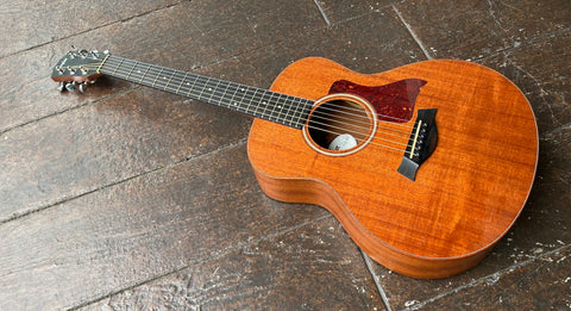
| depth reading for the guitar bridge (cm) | 96.7 |
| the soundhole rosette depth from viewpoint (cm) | 106.4 |
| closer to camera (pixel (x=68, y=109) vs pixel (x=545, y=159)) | pixel (x=545, y=159) |
